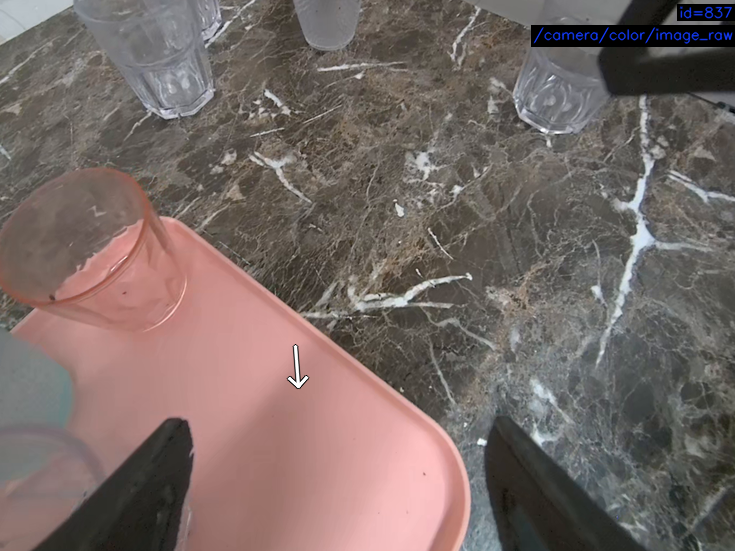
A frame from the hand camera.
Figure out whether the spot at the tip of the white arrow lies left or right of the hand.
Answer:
Left.
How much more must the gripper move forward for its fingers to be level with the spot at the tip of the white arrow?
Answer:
94 millimetres.
